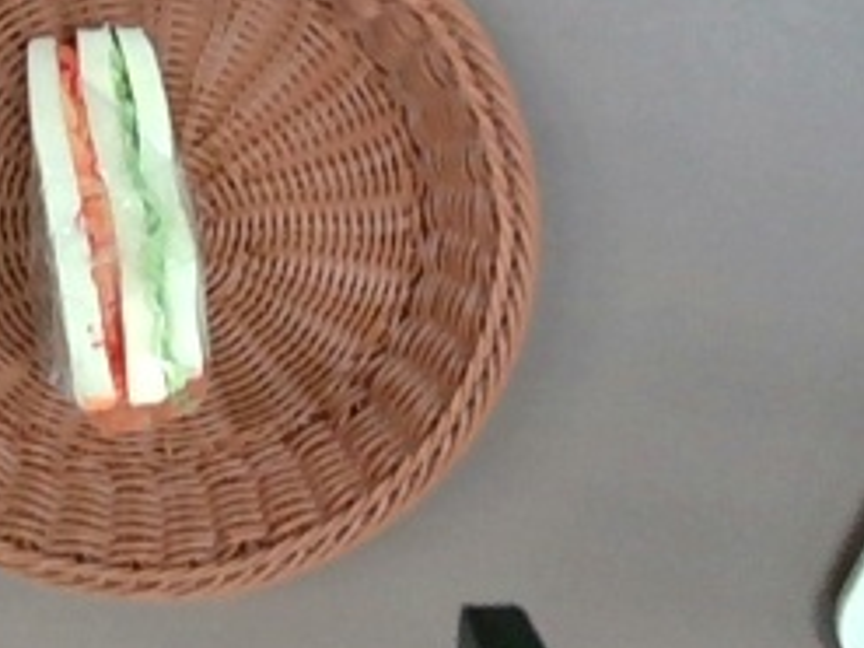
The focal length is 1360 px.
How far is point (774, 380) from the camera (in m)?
0.58
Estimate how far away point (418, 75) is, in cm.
52.0
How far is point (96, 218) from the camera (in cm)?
47.3
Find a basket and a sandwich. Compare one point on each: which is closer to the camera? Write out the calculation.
Basket: pixel (407, 197), depth ≈ 54.9 cm
Sandwich: pixel (113, 218), depth ≈ 47.4 cm
Comparison: 47.4 < 54.9
Closer: sandwich
